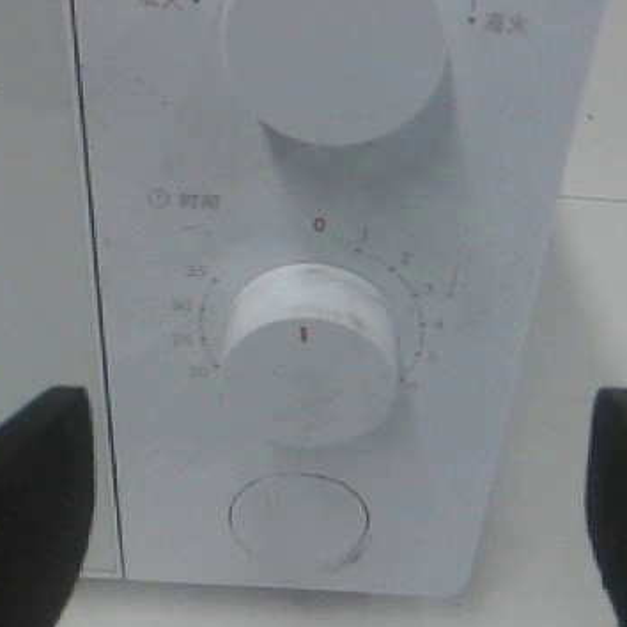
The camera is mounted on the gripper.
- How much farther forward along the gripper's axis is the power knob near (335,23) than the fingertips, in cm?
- 4.0 cm.
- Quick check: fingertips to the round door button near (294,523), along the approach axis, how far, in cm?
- 8.5 cm.
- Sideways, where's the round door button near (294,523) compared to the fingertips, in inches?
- 0.4 in to the left.
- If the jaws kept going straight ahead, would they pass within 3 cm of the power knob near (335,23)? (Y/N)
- N.
